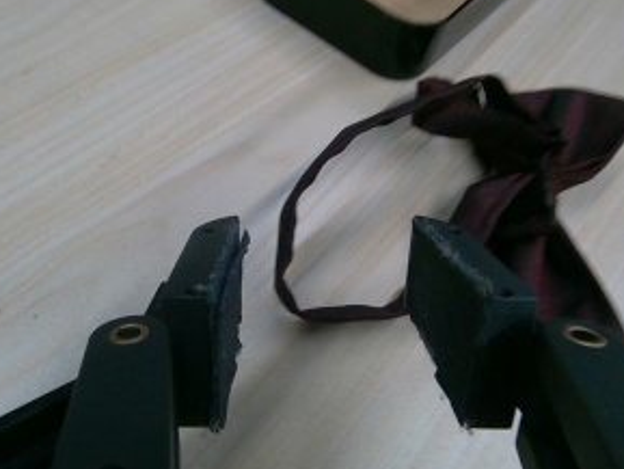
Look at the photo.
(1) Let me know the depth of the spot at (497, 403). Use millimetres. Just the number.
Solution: 78
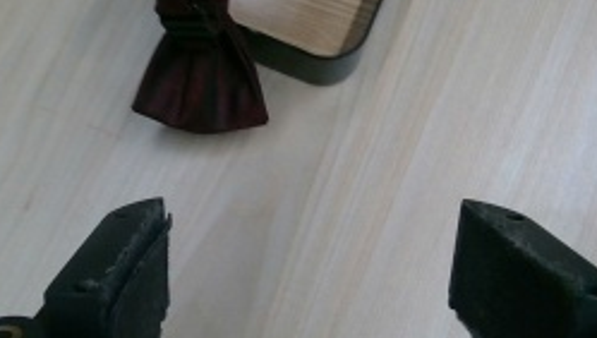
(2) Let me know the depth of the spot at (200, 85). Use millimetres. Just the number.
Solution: 224
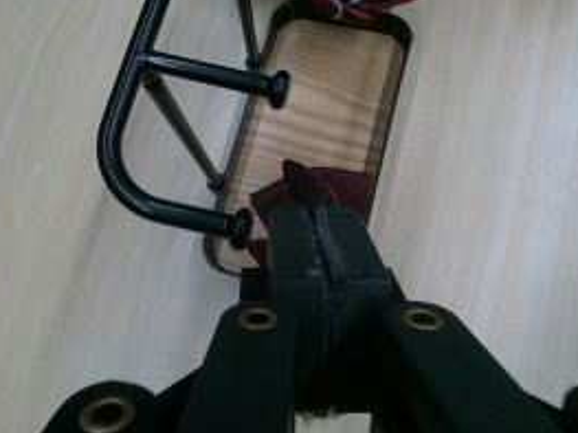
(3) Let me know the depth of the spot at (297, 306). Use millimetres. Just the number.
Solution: 85
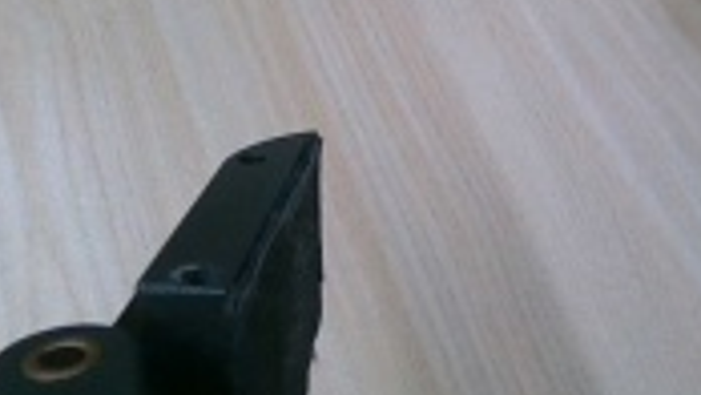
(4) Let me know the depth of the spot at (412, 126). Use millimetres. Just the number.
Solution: 195
